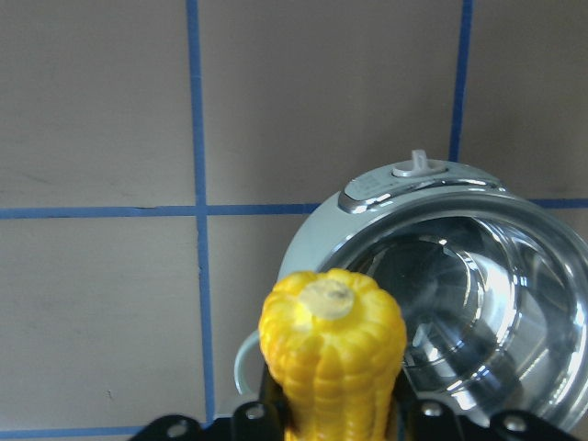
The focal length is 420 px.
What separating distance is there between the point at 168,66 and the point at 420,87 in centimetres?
22.9

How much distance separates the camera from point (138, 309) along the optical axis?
1.392 ft

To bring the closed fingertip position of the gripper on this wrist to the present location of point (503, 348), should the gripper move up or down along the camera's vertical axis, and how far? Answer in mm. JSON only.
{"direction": "down", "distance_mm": 53}

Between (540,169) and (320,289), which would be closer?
(320,289)

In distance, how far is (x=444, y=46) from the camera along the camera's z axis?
1.265ft

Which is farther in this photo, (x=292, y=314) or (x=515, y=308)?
(x=515, y=308)

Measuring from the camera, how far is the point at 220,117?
389 mm

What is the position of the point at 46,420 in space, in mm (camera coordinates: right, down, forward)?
(-266, 213, 447)

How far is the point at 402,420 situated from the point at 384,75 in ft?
1.094

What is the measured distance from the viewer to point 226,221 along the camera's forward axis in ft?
1.344

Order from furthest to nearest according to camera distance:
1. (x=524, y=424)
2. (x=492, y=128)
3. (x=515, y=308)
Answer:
(x=492, y=128) > (x=515, y=308) > (x=524, y=424)

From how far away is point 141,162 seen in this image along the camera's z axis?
0.393 meters

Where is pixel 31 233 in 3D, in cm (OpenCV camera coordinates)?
(-25.3, 1.3, 40.2)

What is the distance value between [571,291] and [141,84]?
0.393 m

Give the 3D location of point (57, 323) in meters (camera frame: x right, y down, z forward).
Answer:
(-0.240, 0.104, 0.423)

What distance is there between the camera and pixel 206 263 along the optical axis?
0.418 meters

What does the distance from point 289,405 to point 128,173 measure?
0.324 meters

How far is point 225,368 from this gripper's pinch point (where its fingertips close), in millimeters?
313

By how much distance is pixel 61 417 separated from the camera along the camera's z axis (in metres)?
0.448

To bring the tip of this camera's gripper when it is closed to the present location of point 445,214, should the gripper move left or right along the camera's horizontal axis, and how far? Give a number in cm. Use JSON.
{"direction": "right", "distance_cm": 8.7}

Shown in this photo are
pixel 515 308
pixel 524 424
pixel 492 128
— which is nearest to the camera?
pixel 524 424

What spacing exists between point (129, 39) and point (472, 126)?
32.2cm

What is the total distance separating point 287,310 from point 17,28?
0.384 meters

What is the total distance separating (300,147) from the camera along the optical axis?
1.308 ft

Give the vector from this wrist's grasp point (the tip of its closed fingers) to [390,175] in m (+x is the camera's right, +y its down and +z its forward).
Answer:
(0.060, -0.093, 0.172)

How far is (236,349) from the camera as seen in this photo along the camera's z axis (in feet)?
1.444
